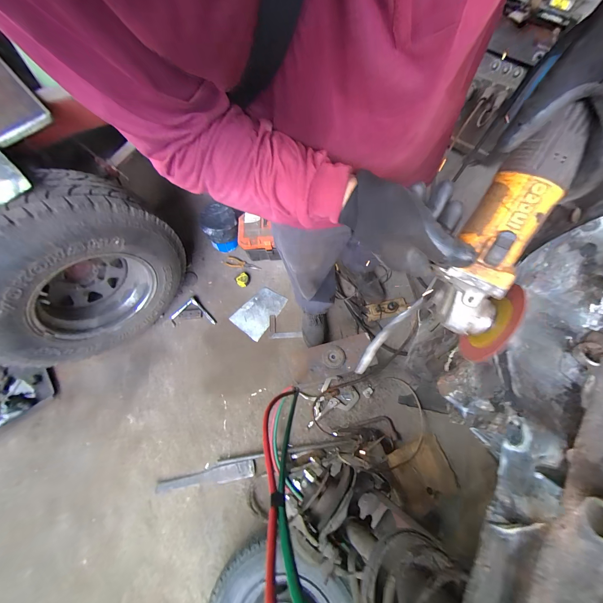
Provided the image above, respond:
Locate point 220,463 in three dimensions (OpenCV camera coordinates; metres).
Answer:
(-0.339, 0.677, 1.088)

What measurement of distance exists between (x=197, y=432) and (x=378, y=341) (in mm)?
963

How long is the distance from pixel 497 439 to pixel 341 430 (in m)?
0.849

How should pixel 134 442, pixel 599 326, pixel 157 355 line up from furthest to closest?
1. pixel 157 355
2. pixel 134 442
3. pixel 599 326

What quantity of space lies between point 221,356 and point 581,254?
124.5 cm

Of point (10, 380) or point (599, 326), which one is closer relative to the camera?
point (599, 326)

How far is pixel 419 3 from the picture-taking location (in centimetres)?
17.8

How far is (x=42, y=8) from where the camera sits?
0.549 ft

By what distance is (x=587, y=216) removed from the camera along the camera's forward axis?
0.312 metres

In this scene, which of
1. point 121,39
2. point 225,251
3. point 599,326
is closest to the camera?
point 121,39

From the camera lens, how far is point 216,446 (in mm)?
1105

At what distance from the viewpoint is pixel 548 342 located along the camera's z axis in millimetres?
331

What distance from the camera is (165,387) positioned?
122.3cm

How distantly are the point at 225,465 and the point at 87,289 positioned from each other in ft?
3.154

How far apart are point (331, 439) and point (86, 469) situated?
98.0 centimetres

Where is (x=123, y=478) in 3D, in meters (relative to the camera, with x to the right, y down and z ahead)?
(-0.718, 0.712, 1.047)

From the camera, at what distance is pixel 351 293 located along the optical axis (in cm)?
137.4

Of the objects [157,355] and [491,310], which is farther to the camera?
[157,355]

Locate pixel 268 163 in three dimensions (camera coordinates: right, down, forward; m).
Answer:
(-0.037, -0.149, 0.286)

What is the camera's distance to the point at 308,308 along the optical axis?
1.125m

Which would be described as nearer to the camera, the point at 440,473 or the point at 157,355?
the point at 440,473

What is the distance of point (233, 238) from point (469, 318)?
1.252 metres

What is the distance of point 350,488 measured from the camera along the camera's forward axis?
617 mm
